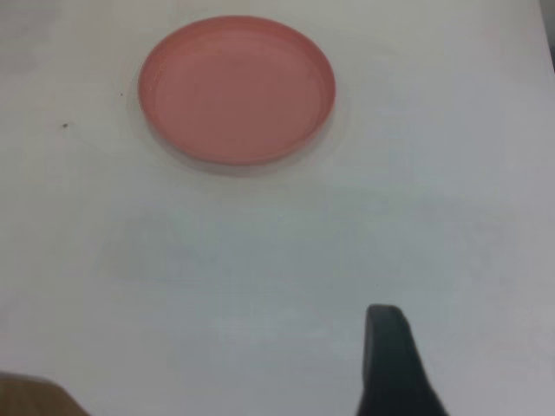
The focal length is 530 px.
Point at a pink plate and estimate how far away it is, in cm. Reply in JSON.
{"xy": [238, 88], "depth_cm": 55.9}
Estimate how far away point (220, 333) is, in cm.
42.9
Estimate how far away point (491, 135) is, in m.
0.545
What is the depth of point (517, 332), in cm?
44.2
